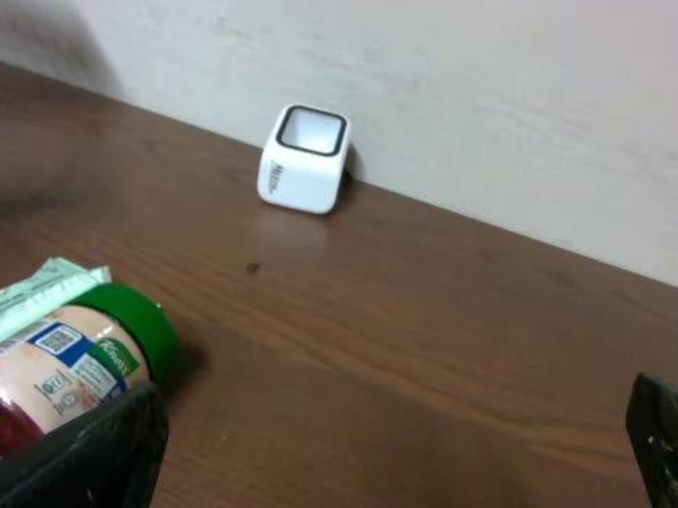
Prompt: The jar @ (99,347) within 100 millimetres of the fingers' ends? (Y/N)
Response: N.

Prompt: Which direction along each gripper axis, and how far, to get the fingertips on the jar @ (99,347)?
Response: Left: 138 millimetres; down: 60 millimetres; forward: 105 millimetres.

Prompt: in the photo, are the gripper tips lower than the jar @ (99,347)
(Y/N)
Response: Y.

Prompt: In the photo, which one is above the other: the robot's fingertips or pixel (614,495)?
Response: The robot's fingertips.

